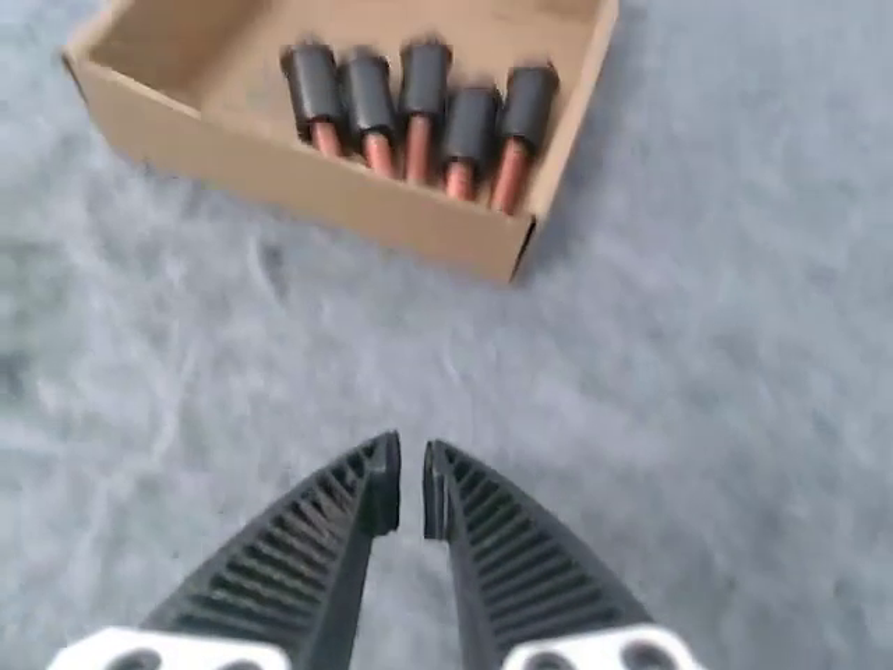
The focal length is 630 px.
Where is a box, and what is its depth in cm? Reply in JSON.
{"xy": [306, 196], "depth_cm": 20.7}
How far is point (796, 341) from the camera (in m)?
0.209
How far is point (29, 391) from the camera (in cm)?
18.0
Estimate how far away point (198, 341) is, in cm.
19.2
